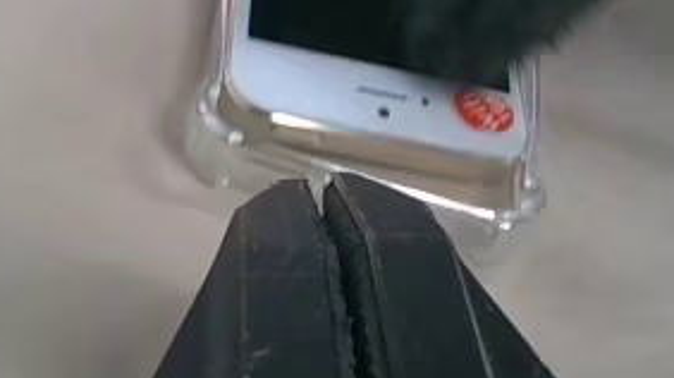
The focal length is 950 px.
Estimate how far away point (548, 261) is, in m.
0.15
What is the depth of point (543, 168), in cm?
16.6
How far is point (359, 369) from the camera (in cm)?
6.7
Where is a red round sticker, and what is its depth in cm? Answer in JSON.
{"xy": [486, 111], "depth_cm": 15.5}
